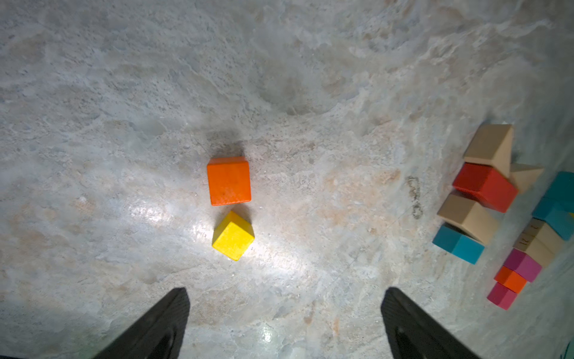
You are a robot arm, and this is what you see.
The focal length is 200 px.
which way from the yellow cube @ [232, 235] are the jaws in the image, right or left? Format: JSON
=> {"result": "right"}
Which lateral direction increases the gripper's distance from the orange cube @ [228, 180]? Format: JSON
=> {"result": "right"}
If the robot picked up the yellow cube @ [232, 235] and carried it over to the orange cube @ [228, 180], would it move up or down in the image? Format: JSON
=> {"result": "up"}
